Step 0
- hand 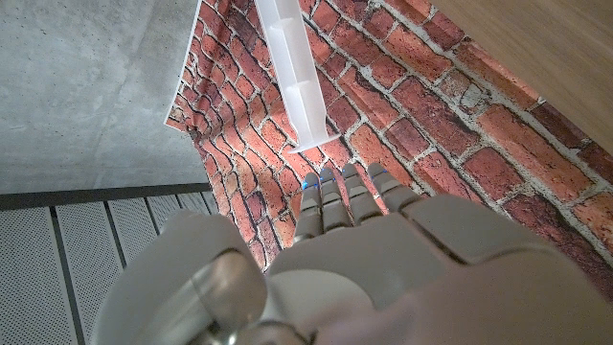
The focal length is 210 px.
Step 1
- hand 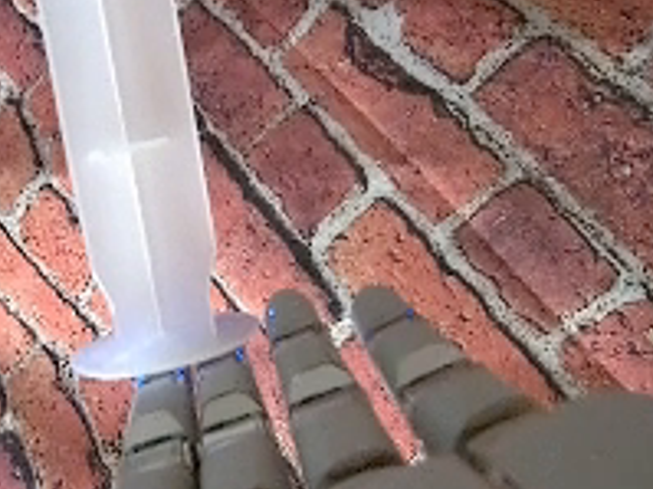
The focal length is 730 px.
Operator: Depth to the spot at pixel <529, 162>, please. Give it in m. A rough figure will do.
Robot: 0.53
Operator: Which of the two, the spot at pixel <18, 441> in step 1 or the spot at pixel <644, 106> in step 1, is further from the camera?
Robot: spot at pixel <18, 441> in step 1
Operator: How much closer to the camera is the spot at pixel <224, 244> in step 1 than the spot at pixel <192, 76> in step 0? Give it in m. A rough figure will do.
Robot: 0.37
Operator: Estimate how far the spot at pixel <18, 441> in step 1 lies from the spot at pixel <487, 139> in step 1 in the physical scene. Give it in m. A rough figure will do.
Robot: 0.47
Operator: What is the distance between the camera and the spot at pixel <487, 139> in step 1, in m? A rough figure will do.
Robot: 0.54
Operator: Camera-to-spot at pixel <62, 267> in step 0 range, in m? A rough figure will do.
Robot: 0.95
